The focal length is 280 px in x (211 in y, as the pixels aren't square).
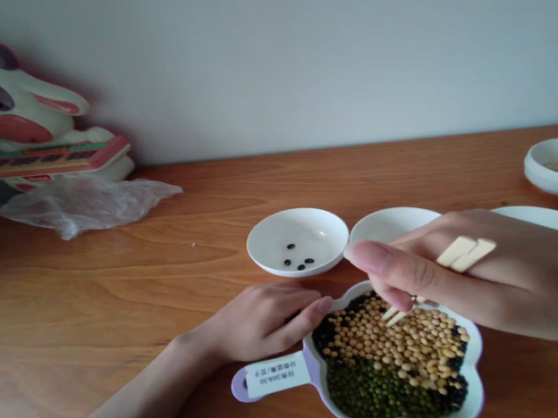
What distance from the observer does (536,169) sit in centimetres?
33.1

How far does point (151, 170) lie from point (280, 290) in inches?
19.29

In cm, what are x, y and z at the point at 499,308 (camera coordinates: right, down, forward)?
(8.6, 5.2, 9.8)

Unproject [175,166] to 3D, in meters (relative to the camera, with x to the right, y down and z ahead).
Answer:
(-0.218, -0.117, 0.628)

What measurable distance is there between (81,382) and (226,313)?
184 mm

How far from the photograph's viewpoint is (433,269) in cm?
10.8

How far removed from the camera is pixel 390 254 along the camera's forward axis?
117mm

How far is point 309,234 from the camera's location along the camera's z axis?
0.302 metres

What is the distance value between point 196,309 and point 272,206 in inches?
8.63

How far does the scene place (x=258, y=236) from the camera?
31.8cm

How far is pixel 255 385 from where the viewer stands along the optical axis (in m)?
0.210

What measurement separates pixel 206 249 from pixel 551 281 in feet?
1.221

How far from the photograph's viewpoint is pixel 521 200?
35.2cm

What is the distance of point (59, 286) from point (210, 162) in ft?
1.277

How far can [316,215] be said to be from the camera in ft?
1.041

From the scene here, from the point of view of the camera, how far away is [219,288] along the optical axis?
1.122ft

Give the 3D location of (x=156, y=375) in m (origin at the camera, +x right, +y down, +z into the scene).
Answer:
(-0.100, 0.183, 0.226)
